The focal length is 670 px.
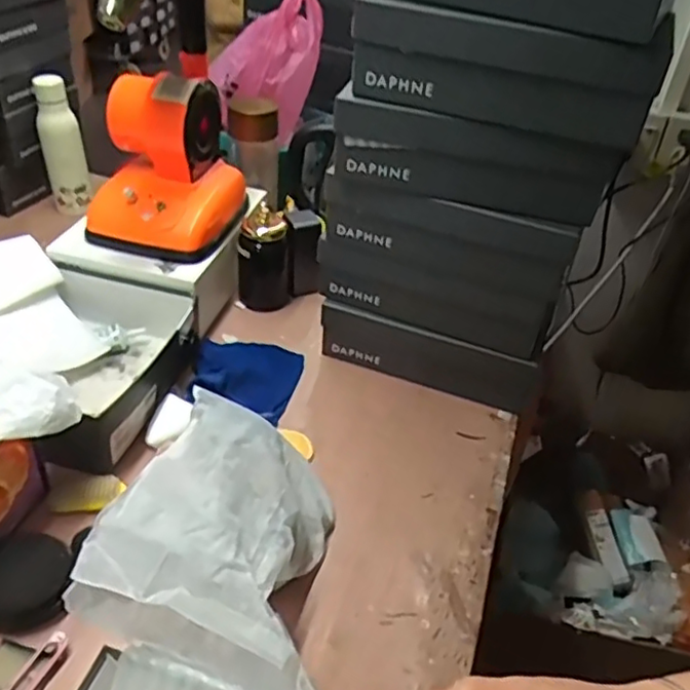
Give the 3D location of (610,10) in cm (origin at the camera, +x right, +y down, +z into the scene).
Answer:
(21.9, -27.6, 55.7)

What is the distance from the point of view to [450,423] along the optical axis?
0.89m

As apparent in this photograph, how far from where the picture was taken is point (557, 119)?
25.53 inches

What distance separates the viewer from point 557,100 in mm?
635

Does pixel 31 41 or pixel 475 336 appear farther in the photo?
pixel 31 41

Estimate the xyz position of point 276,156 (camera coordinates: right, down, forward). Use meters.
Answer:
(-0.111, -0.307, 1.096)

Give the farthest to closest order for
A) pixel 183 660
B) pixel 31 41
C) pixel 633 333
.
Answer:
pixel 633 333 → pixel 31 41 → pixel 183 660

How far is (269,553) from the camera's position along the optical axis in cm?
61.2

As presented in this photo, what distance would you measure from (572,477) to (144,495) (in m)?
0.89

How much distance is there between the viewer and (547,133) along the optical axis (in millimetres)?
673

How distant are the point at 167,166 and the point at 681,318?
886 millimetres

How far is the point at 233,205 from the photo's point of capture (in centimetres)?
100.8

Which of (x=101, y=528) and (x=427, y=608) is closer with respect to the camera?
(x=101, y=528)

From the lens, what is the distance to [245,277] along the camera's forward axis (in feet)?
3.30

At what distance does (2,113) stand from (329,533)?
83.7 cm

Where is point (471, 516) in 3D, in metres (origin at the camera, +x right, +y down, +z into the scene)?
(0.144, 0.195, 0.764)

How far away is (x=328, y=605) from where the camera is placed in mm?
687

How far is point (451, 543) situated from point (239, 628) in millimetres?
286

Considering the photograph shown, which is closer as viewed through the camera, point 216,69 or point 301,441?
point 301,441

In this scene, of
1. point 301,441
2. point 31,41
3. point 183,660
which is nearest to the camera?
point 183,660

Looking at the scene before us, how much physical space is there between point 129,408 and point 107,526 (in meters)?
0.25

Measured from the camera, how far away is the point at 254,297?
103.3 centimetres

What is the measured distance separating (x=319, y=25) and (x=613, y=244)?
60.3cm
